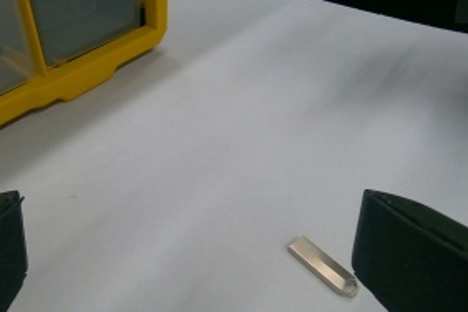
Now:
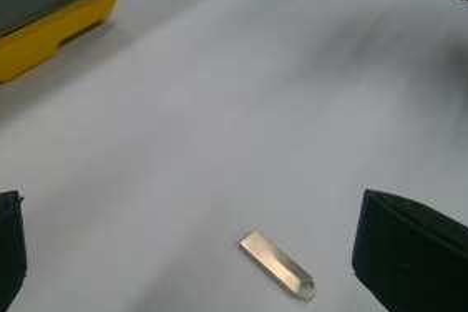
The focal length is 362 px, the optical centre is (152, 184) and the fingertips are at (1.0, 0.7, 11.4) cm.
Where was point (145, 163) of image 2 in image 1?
[197, 175]
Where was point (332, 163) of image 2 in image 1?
[368, 180]
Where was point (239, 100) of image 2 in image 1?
[279, 122]
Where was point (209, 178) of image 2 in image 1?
[257, 190]
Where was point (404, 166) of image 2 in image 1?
[434, 185]
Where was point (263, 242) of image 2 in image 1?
[309, 246]
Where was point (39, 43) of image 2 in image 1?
[101, 67]
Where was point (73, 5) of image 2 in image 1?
[130, 35]
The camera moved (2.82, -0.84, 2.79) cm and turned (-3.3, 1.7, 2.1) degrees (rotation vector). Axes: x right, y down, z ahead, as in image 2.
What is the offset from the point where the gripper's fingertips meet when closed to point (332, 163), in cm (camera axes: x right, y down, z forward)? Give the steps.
Same point in image 1: (368, 180)
Lens distortion: small
Corrected for the turn = (368, 180) rotated by (3.3, -1.7, -2.1) degrees = (354, 152)
Parallax in x = 354 - 332 = 22 px
Pixels from centre = 354 - 152 = 202 px
Depth = (focal length * move right - pixels from centre * move ahead) / parallax = (362 * 2.82 - 202 * 2.79) / 22 = (1020.84 - 563.58) / 22 = 457.26 / 22 = 20.8 cm
Right of the camera = (x - centre x) * depth / focal length = (332 - 152) * 20.8 / 362 = 10.3 cm
Down from the camera = (y - centre y) * depth / focal length = (163 - 184) * 20.8 / 362 = -1.2 cm
Offset = (right, down, depth) - fingertips = (10.3, -1.2, 20.8) - (1.0, 0.7, 11.4) = (9.3, -1.9, 9.4) cm
Between the fingers? no
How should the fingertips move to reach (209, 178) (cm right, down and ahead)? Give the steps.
Same point in image 1: (257, 190)
Lens distortion: small
Corrected for the turn = (257, 190) rotated by (3.3, -1.7, -2.1) degrees = (245, 166)
Parallax in x = 245 - 209 = 36 px
Pixels from centre = 245 - 152 = 93 px
Depth = (focal length * move right - pixels from centre * move ahead) / parallax = (362 * 2.82 - 93 * 2.79) / 36 = (1020.84 - 259.47) / 36 = 761.37 / 36 = 21.1 cm
Right of the camera = (x - centre x) * depth / focal length = (209 - 152) * 21.1 / 362 = 3.3 cm
Down from the camera = (y - centre y) * depth / focal length = (178 - 184) * 21.1 / 362 = -0.3 cm
Offset = (right, down, depth) - fingertips = (3.3, -0.3, 21.1) - (1.0, 0.7, 11.4) = (2.3, -1.0, 9.7) cm
Between the fingers? no
